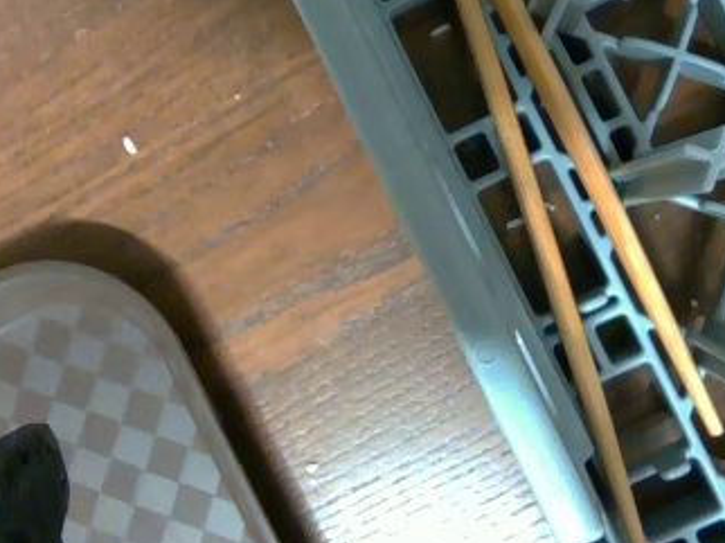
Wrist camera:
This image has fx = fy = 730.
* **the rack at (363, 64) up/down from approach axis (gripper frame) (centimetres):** 4 up
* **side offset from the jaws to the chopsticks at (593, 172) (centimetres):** 5 right
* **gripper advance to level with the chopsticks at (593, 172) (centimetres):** 12
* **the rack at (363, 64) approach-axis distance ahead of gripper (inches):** 3
